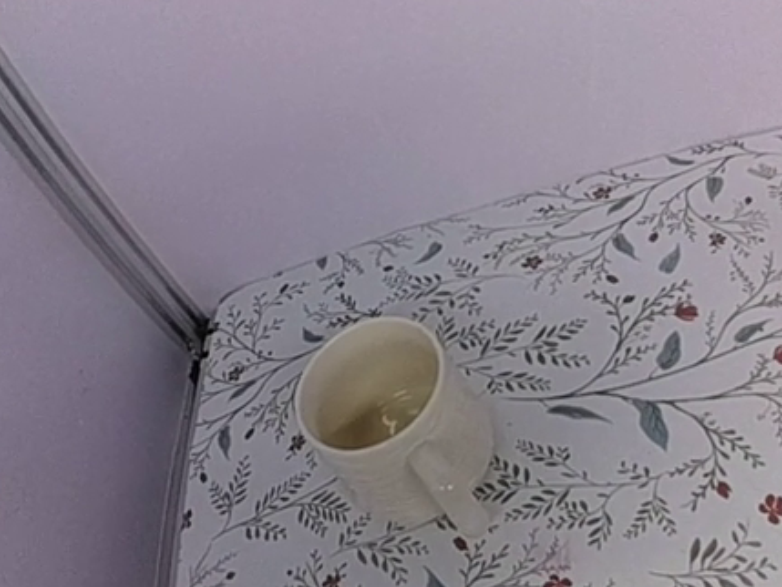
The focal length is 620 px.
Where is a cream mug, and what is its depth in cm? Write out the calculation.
Location: (389, 411)
Endpoints: (335, 338), (474, 534)
Apparent size = sqrt((474 - 335)**2 + (534 - 338)**2) = 240 px
Actual size ~ 13.9 cm
Distance = focal length * actual size / apparent size = 620 * 13.9 / 240 = 35.9 cm
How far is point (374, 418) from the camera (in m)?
0.392
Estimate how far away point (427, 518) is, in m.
0.360
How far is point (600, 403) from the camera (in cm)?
38.3
